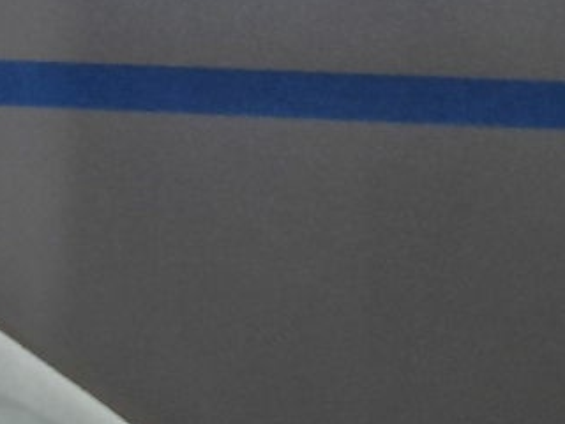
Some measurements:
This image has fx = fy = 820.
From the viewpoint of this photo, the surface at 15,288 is 0.166 m away.
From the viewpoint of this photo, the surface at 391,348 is 0.169 m away.
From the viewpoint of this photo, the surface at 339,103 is 0.172 m away.
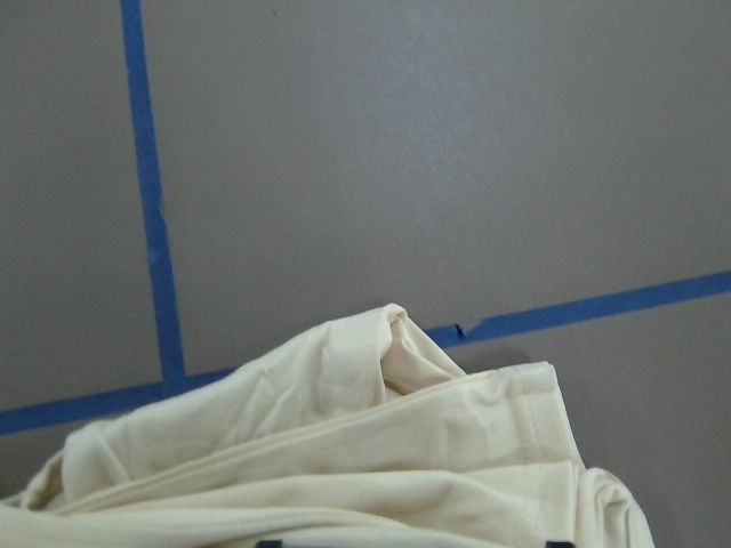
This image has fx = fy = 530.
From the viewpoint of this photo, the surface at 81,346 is 0.230 m away.
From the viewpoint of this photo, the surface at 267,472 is 0.206 m away.
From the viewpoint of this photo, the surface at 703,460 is 0.229 m away.
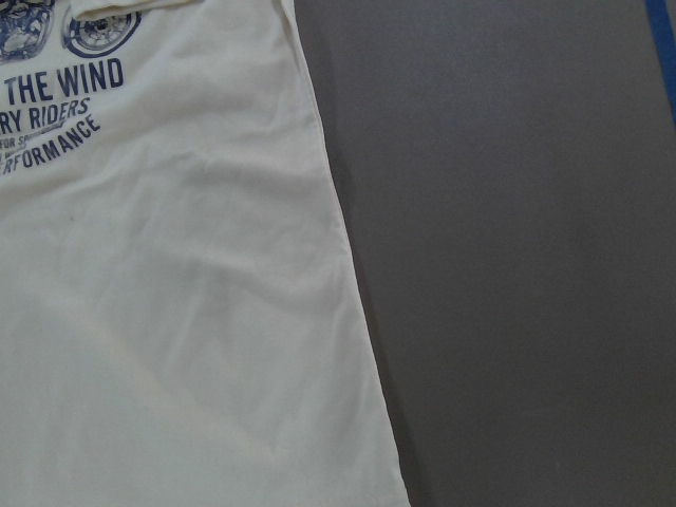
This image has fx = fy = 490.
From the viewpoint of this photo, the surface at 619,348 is 0.227 m away.
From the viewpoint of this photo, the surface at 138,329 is 0.260 m away.
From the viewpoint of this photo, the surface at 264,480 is 0.238 m away.
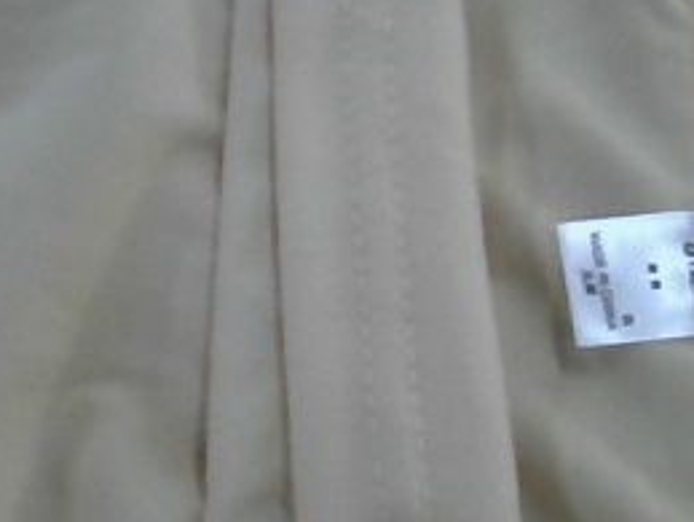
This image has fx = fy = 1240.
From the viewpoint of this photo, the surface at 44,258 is 0.193 m away.
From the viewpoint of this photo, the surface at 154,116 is 0.201 m away.
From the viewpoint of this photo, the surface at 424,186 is 0.199 m away.
